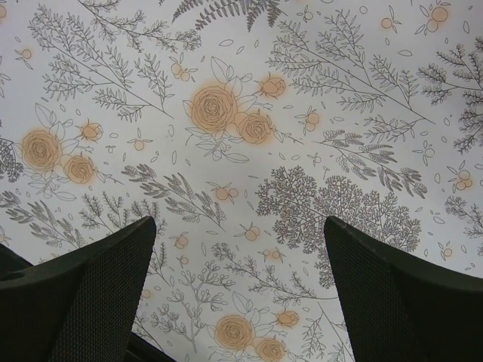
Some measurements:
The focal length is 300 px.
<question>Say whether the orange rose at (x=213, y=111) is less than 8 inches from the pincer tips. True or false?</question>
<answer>true</answer>
